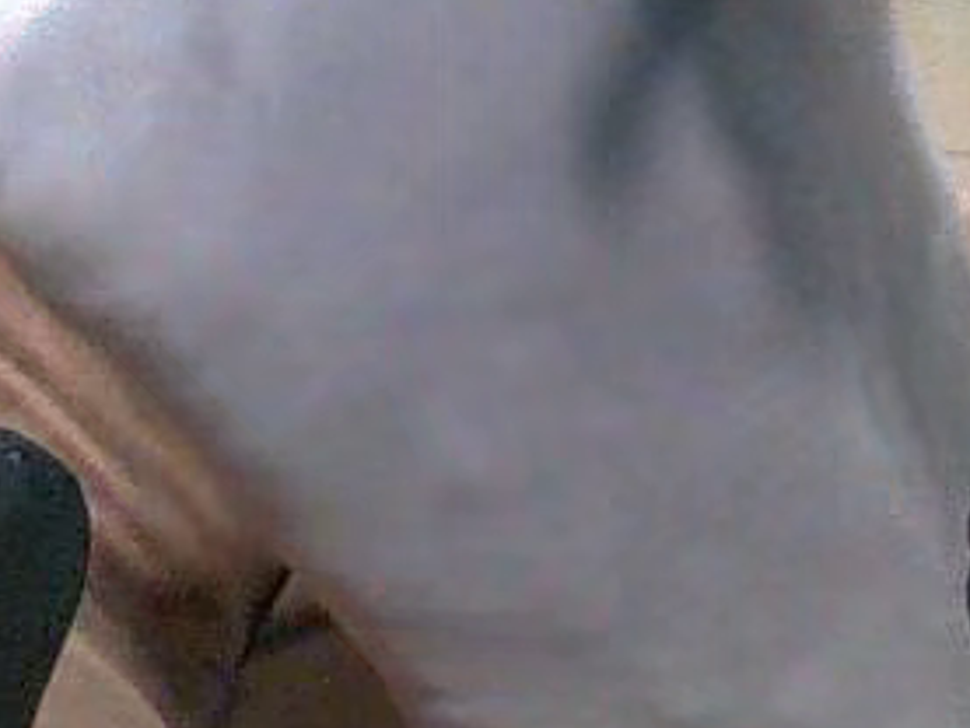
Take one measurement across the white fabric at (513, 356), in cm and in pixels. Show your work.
Real span ≈ 21.2 cm
Edges: (285, 546), (895, 42)
Span in the image = √((895 − 285)² + (546 − 42)²) = 791 px
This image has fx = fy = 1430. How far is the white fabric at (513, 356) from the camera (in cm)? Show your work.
Depth = focal length × real span ÷ span in the image = 1430 × 21.2 ÷ 791 = 38.3 cm
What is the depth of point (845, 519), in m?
0.41
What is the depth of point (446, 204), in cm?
35.8
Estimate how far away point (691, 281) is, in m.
0.37
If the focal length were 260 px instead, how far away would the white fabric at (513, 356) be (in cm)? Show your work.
Depth = focal length × real span ÷ span in the image = 260 × 21.2 ÷ 791 = 7.0 cm
